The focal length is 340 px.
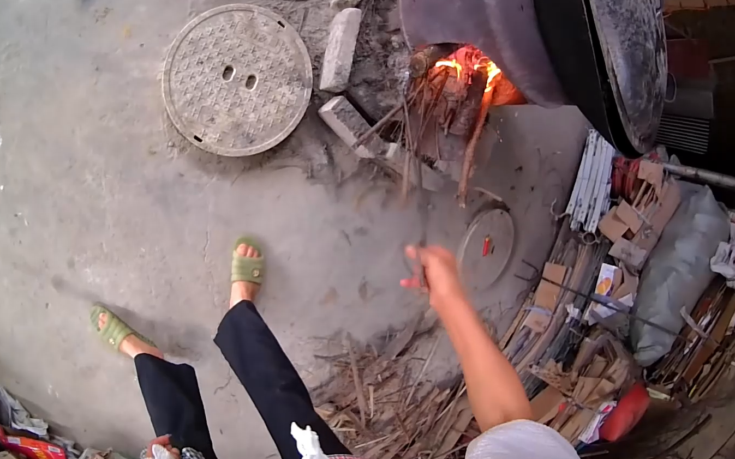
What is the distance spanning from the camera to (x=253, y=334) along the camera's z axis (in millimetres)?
815

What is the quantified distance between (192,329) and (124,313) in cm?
21.8

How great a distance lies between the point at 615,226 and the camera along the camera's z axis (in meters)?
1.599

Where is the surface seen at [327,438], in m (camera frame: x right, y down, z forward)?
(-0.071, 0.393, 0.537)

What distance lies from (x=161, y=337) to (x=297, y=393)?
53.8cm

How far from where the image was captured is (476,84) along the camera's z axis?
914 millimetres

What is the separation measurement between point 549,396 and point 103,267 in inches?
80.15

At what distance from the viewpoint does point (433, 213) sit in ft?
3.970

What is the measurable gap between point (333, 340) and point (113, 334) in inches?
30.10

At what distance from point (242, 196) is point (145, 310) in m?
0.456

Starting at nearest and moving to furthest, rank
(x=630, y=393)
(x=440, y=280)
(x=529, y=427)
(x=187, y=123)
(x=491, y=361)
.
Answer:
1. (x=529, y=427)
2. (x=491, y=361)
3. (x=440, y=280)
4. (x=187, y=123)
5. (x=630, y=393)

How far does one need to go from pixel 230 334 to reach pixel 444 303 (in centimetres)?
62.4

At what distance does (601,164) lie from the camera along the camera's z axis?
1823 millimetres

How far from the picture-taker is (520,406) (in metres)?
0.361

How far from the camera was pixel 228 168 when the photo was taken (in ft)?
2.690

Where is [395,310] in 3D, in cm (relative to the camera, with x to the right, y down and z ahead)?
(11.2, 32.0, 129.9)

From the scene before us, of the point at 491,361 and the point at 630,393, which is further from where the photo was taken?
the point at 630,393

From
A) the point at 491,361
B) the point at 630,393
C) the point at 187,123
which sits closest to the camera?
the point at 491,361

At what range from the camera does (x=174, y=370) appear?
738 mm

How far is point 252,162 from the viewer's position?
850 mm

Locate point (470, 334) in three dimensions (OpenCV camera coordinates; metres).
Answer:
(0.146, 0.152, 0.448)

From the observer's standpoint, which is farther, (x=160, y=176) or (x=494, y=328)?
(x=494, y=328)

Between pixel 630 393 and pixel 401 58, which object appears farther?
pixel 630 393
